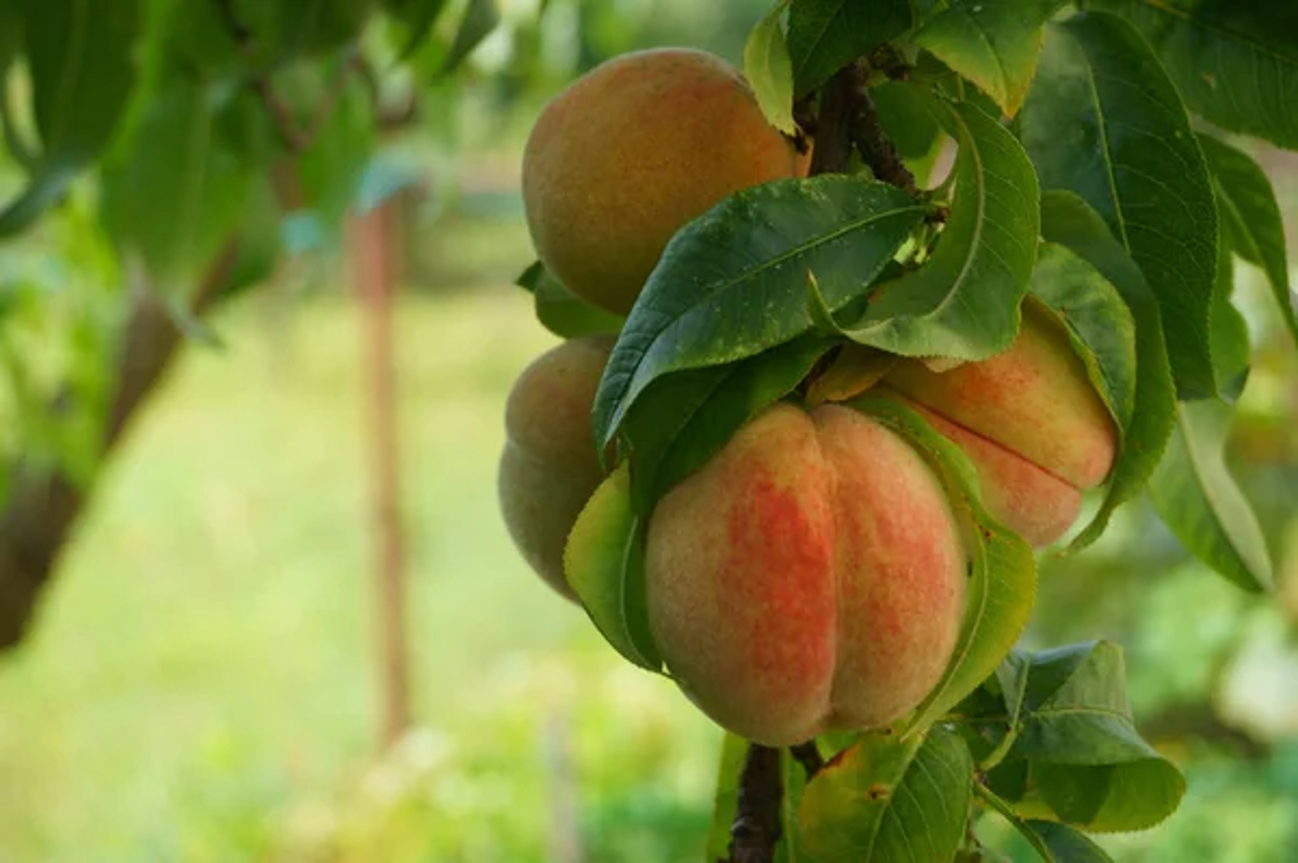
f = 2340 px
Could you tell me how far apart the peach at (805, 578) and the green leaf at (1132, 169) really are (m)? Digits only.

0.12

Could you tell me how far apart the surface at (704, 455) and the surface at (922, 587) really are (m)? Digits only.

0.05

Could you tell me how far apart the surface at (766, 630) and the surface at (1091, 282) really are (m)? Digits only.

0.10

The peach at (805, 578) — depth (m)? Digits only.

0.46

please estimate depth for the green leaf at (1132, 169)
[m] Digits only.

0.50

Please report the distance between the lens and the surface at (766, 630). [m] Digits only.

0.46

